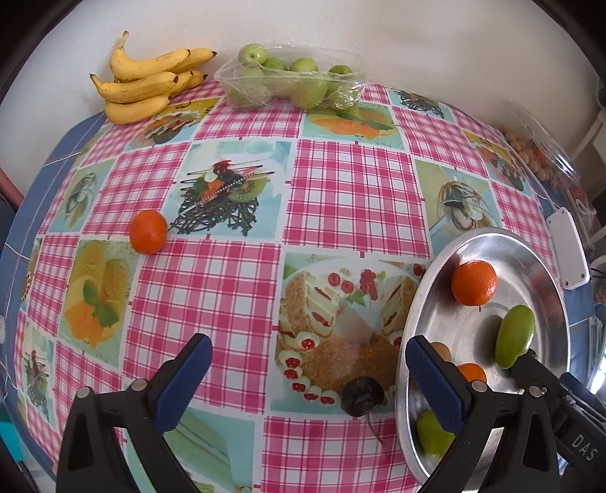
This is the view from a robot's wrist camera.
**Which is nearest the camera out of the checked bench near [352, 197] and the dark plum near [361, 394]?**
the dark plum

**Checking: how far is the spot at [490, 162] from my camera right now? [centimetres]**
23 cm

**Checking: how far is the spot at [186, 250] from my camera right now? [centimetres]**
17 cm

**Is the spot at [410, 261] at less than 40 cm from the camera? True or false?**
true

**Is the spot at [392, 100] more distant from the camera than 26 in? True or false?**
false

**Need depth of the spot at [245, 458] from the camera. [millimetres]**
118 mm

